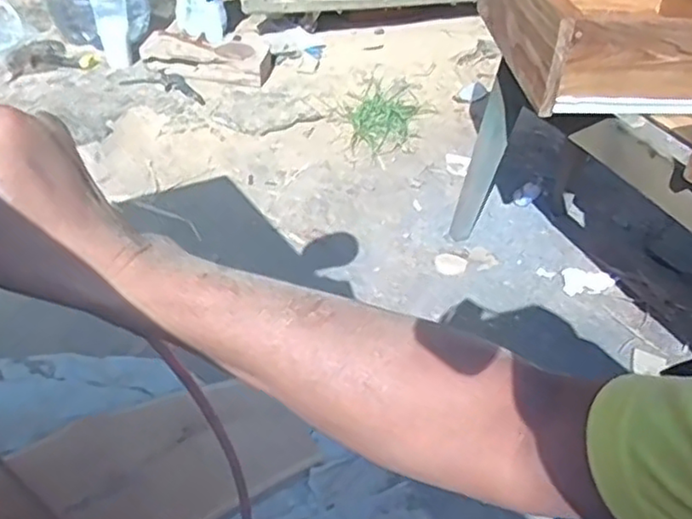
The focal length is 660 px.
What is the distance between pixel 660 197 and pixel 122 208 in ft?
3.302

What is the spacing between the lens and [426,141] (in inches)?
64.39

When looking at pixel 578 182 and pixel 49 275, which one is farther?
pixel 578 182

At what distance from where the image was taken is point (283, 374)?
0.367 metres

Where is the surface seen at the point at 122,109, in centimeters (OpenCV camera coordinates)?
(-49.0, -33.1, 153.9)

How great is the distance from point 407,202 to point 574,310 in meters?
0.448

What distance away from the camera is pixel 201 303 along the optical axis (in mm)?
353

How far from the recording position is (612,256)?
137.5 cm

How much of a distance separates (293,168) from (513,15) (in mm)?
645

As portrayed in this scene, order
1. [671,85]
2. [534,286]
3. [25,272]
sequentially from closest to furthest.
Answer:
[25,272] → [671,85] → [534,286]

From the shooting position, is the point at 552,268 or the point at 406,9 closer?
the point at 552,268

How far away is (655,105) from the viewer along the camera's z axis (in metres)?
0.922

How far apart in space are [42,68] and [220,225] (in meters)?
0.648

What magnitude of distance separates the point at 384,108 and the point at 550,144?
1.393ft

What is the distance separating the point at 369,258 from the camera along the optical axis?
1358 millimetres

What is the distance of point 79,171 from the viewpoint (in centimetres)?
35.7

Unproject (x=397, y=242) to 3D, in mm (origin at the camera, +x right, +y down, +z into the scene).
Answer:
(112, -36, 1398)

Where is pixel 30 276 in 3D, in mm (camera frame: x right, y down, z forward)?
(-154, 9, 343)

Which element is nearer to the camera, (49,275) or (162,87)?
(49,275)

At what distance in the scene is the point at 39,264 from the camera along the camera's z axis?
33.9cm

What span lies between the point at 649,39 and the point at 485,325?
0.577m

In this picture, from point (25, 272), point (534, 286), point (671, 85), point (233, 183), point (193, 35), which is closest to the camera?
point (25, 272)

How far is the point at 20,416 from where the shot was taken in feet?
3.377
